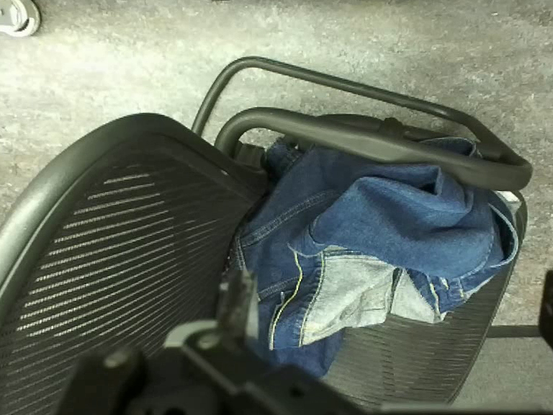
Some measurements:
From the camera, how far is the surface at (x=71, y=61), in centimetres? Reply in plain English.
I'd estimate 121.3 cm.
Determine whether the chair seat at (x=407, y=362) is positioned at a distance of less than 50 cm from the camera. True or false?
False
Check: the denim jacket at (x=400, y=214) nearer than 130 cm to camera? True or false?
True
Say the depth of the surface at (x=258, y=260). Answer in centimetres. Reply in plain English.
It's about 72.6 cm away.
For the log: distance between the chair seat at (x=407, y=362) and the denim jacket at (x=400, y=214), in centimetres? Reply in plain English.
roughly 51.4 cm
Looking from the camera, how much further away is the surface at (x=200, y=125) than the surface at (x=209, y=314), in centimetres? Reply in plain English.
By about 48.7 cm.
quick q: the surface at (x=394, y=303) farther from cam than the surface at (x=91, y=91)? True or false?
False
